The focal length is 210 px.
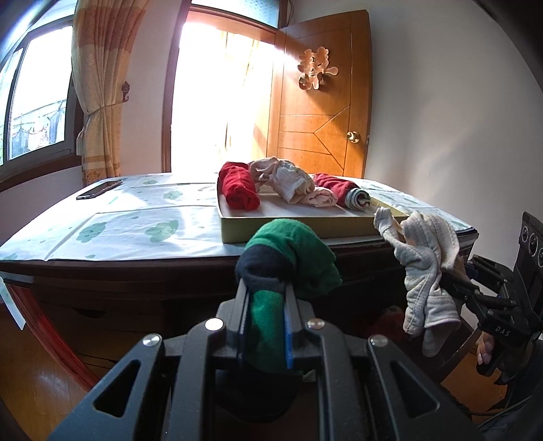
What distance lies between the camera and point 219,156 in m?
2.834

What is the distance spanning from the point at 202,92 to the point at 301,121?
1.927 m

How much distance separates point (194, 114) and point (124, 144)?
6.093 feet

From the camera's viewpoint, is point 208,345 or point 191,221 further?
point 191,221

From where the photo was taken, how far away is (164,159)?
1.072 metres

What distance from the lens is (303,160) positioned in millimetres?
1270

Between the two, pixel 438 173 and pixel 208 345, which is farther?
pixel 438 173

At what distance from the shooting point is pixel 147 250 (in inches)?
7.82

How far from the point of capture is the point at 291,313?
0.086m

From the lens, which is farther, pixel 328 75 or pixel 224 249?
pixel 328 75

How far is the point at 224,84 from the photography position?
2.350 meters

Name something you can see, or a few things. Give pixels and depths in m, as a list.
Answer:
- red striped roll [353, 194]: 0.363 m
- wooden door [322, 101]: 1.031 m
- table [136, 230]: 0.242 m
- shallow tray [271, 211]: 0.338 m
- cream underwear [424, 271]: 0.148 m
- dark phone [98, 189]: 0.430 m

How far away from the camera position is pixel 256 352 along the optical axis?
0.082 m

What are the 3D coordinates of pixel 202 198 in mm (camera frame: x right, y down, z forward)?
(-120, -64, 380)

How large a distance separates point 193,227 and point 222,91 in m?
2.951

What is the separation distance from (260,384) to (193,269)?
13.8 cm

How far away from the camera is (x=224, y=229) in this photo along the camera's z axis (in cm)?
22.1

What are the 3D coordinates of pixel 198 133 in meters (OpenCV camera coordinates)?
(-0.922, -1.350, 2.520)
